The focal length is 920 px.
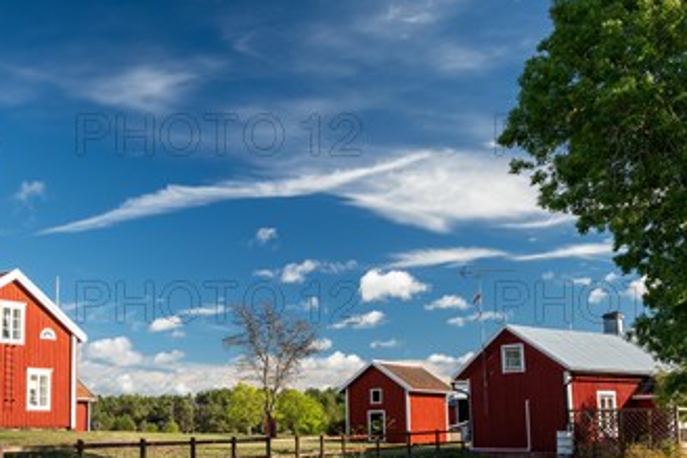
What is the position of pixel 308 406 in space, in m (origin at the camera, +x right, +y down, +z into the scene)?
(-2.66, 13.34, 69.39)

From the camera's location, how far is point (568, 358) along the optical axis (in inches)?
1593

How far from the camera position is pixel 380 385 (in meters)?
55.2

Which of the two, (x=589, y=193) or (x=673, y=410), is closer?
(x=589, y=193)

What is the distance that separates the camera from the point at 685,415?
39023 millimetres

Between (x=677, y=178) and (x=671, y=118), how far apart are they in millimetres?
1603

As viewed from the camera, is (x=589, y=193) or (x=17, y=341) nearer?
(x=589, y=193)

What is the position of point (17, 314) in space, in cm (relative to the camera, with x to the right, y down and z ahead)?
(-1511, 399, 4175)

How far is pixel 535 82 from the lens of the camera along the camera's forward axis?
83.7ft

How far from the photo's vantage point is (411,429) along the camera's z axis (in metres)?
53.4

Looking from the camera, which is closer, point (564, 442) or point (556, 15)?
point (556, 15)

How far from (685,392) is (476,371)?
56.9 ft

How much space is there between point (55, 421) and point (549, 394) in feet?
74.4

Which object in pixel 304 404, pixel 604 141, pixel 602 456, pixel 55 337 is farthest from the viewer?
pixel 304 404

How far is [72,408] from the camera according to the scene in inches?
1731

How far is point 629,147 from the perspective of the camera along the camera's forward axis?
79.9ft

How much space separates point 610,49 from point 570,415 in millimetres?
20589

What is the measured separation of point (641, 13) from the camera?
23.1 meters

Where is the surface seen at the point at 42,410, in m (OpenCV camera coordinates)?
(-14.08, 8.53, 42.41)

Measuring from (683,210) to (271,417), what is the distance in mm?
43083

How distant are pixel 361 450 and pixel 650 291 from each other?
17.5 meters

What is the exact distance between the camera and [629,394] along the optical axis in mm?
42794

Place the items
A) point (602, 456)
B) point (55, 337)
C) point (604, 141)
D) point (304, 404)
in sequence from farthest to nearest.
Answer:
point (304, 404) → point (55, 337) → point (602, 456) → point (604, 141)
